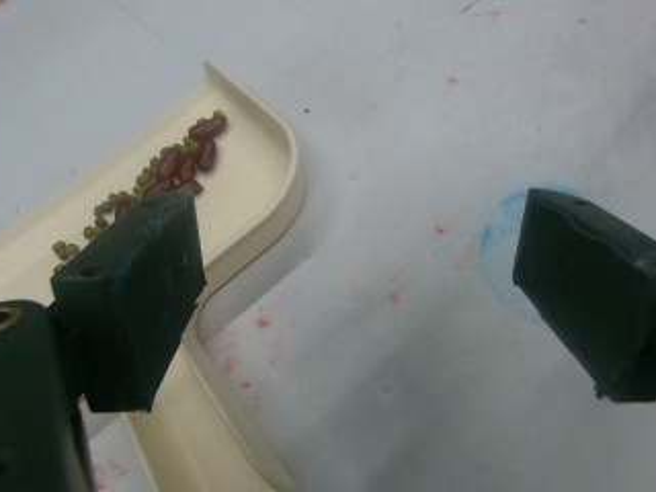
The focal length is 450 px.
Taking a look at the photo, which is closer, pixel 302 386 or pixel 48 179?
pixel 302 386

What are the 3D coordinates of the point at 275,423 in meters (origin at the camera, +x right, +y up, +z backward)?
(-0.016, -0.055, -0.137)

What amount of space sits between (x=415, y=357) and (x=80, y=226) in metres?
0.155

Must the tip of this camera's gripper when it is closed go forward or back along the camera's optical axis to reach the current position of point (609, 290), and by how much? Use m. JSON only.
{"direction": "back", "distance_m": 0.030}

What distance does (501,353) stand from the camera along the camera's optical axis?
0.429ft

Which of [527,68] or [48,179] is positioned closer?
[527,68]

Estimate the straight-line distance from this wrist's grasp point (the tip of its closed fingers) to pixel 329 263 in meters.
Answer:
0.053

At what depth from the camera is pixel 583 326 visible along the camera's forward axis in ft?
0.277

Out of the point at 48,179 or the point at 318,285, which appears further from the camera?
the point at 48,179

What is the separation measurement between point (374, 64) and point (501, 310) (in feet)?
0.413

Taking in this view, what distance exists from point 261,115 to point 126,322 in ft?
0.429

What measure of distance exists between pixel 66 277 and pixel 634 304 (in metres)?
0.092

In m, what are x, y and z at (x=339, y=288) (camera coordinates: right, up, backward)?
(0.004, -0.014, -0.153)

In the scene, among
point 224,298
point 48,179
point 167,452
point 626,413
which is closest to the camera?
point 626,413

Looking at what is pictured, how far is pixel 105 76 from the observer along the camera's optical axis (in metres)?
0.250

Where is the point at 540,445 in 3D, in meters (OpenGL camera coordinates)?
(0.057, -0.054, -0.117)

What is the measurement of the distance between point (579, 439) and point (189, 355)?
12.2 cm

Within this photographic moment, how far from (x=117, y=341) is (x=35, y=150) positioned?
208mm

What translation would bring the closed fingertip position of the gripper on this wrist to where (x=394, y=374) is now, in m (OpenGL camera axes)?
(0.014, -0.044, -0.028)

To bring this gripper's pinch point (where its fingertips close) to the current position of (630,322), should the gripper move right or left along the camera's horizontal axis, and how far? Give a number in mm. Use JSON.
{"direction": "right", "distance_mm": 44}

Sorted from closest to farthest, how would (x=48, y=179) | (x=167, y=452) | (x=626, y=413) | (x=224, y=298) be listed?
1. (x=626, y=413)
2. (x=167, y=452)
3. (x=224, y=298)
4. (x=48, y=179)

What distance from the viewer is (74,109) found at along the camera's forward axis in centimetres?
24.2

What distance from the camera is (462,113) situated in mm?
177

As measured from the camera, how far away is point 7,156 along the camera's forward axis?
237 mm

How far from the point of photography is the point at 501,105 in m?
0.174

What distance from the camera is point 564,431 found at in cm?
11.7

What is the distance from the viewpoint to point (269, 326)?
0.153 meters
